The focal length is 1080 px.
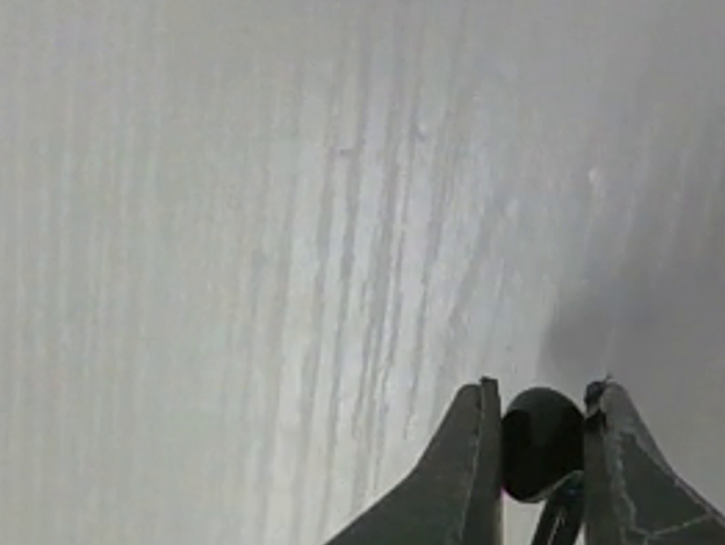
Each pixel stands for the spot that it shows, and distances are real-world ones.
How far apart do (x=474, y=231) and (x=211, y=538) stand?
7.2 centimetres

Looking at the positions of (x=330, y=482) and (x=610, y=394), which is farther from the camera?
(x=330, y=482)

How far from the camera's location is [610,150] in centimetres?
15.7

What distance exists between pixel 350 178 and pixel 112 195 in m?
0.04

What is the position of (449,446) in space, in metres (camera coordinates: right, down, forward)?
(0.009, 0.019, 0.116)

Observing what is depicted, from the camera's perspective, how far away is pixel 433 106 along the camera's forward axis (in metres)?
0.17

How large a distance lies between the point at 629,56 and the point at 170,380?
0.304 feet

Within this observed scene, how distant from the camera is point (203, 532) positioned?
192mm

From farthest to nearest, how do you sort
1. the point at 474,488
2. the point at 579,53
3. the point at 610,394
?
the point at 579,53 → the point at 610,394 → the point at 474,488

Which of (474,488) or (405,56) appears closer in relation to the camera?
(474,488)

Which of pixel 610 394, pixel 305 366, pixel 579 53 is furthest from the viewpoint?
pixel 305 366

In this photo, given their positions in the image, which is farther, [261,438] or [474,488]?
[261,438]

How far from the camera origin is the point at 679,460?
16.2cm

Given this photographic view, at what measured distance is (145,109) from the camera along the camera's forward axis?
18.0cm

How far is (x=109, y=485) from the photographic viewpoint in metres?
0.20

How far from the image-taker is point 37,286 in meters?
0.19

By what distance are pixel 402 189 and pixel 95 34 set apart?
0.06m

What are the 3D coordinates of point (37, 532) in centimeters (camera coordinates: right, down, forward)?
(-5.6, 4.6, 20.3)

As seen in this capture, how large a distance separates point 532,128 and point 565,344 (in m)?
0.03

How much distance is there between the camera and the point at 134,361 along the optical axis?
190 millimetres

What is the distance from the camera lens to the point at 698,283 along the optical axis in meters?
0.16

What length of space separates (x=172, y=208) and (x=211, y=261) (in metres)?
0.01

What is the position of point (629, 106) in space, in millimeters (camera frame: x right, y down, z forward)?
(39, -24, 155)
